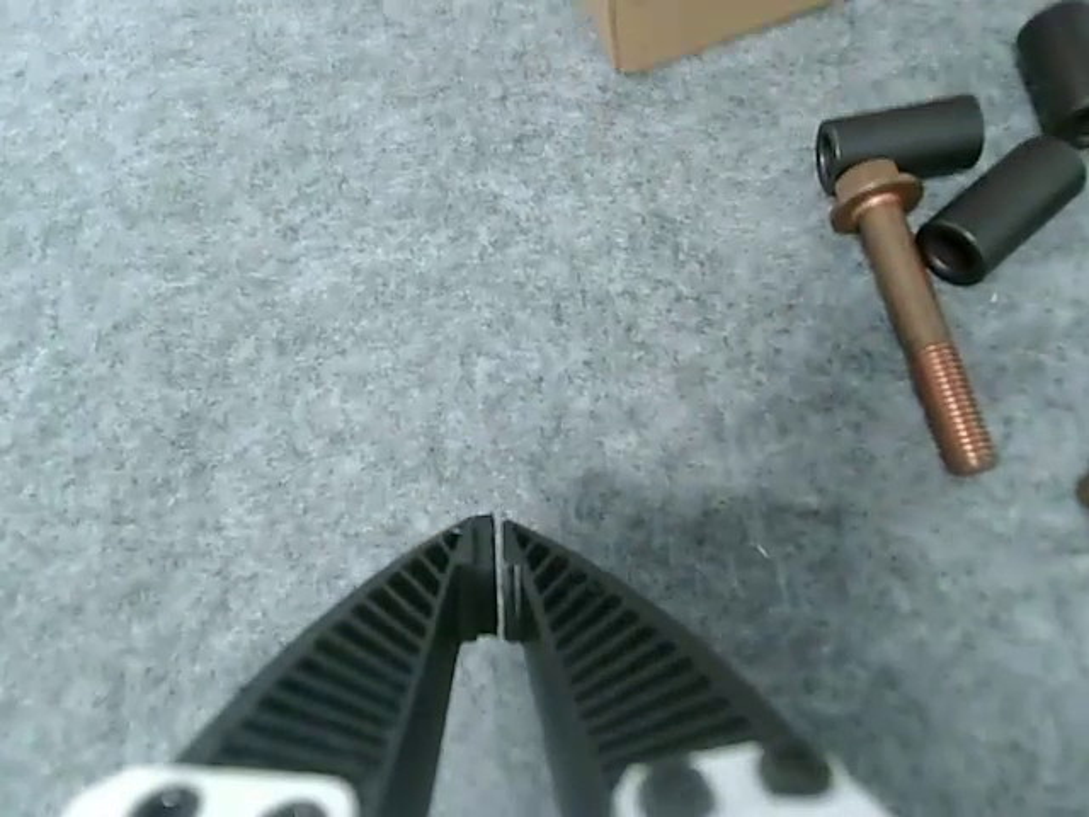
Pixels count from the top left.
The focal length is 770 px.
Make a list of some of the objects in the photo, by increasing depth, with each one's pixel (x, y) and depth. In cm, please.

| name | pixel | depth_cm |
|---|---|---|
| black cylindrical sleeve | [962, 244] | 17.2 |
| copper flange bolt | [873, 199] | 17.9 |
| black cylindrical sleeve | [941, 137] | 18.1 |
| black cylindrical sleeve | [1054, 45] | 18.9 |

